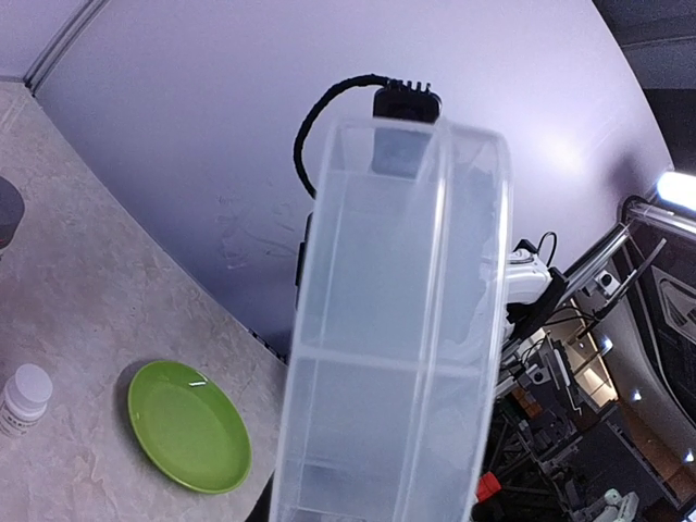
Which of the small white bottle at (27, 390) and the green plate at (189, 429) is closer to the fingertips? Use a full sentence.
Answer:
Of the green plate at (189, 429) and the small white bottle at (27, 390), the one with less distance to the fingertips is the small white bottle.
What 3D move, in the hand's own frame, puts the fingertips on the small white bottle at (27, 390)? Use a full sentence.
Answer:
In gripper coordinates, the offset from the fingertips to the small white bottle at (27, 390) is 20.1 cm to the left, 6.0 cm down and 5.7 cm forward.
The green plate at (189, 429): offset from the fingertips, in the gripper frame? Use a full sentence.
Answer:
The fingertips will meet the green plate at (189, 429) after a gripper-frame move of 16.3 cm to the left, 21.7 cm down and 17.2 cm forward.
